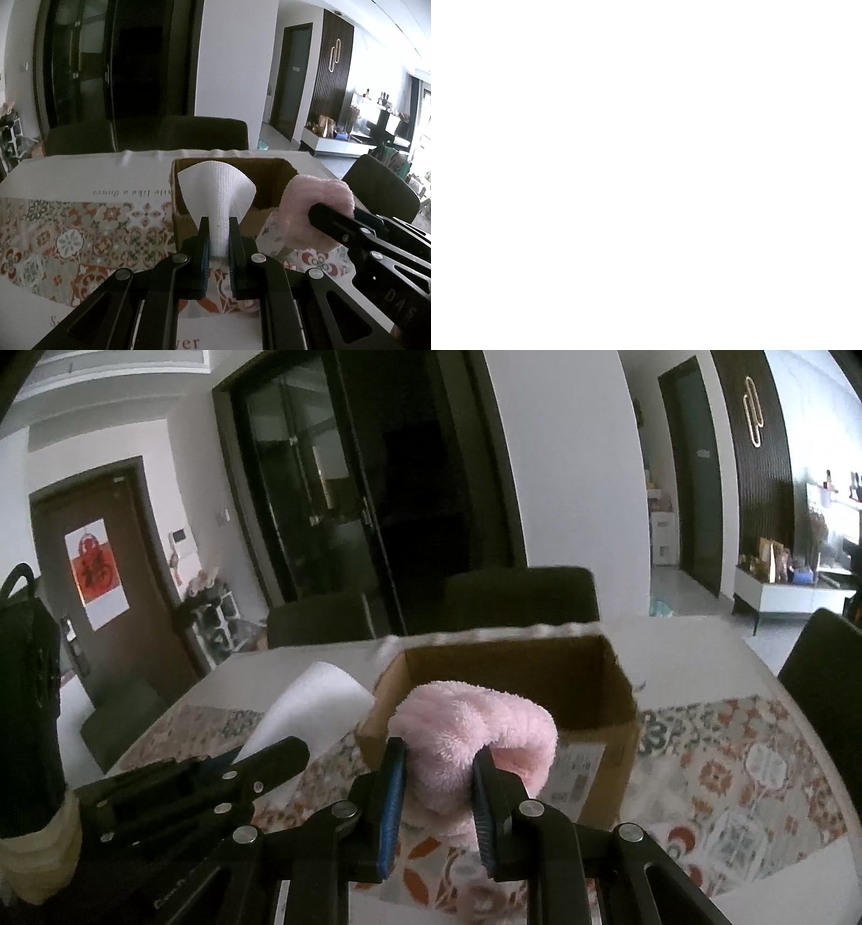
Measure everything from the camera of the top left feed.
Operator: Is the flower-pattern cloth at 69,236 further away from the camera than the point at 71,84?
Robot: Nope.
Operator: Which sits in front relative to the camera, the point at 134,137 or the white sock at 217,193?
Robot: The nearer one is the white sock at 217,193.
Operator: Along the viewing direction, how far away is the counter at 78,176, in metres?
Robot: 0.513 m from the camera.
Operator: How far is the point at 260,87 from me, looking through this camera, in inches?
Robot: I'd estimate 55.5 in.
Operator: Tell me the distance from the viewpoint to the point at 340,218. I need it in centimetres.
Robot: Close to 10.0 cm.
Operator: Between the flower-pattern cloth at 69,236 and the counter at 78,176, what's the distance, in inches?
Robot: 10.7 in
